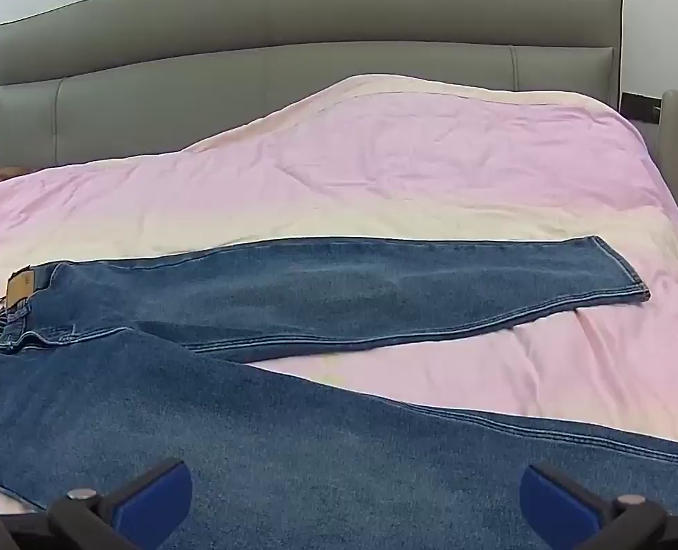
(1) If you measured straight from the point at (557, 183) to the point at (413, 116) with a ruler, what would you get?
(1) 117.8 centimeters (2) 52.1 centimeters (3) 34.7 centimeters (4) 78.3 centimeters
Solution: 3
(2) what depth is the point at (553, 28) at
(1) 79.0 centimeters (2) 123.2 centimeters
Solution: 2
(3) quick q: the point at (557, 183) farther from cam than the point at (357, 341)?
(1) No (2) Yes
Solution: 2
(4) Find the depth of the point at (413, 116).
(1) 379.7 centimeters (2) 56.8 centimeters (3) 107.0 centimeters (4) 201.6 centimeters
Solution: 3
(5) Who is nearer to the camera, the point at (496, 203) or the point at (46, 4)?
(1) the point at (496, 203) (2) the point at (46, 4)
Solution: 1
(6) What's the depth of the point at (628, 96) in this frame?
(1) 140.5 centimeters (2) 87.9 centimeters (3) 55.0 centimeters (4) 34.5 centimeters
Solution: 1
